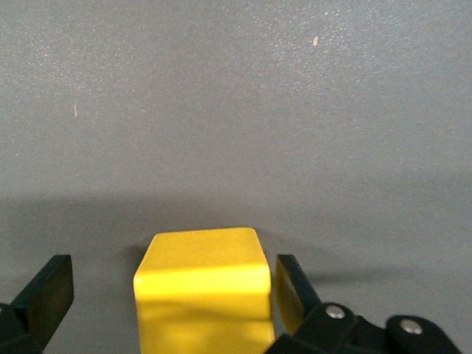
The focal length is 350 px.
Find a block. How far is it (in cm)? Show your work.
Position in the image: (202, 282)
Edges: (135, 299), (270, 291)
Apparent span = sqrt((270 - 135)^2 + (299 - 291)^2) = 135 px
Physical span ≈ 4.7 cm
Depth = focal length * physical span / apparent span = 350 * 4.7 / 135 = 12.2 cm
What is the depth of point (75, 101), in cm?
17.5
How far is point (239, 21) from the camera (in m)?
0.170
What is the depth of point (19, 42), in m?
0.175
